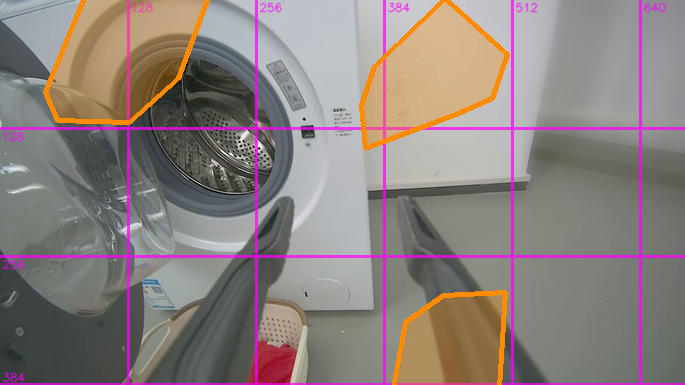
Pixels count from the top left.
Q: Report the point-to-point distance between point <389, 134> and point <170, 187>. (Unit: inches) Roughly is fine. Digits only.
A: 31
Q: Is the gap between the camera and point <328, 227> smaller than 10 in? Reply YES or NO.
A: NO
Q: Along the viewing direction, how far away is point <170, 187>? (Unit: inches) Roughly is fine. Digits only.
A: 22
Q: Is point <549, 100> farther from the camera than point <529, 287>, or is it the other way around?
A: point <549, 100>
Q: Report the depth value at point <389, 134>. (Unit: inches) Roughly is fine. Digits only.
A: 42
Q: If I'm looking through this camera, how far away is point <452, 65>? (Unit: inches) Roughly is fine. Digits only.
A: 37
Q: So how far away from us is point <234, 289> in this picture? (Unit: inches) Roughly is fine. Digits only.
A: 3
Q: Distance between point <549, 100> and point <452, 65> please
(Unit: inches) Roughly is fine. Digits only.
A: 36
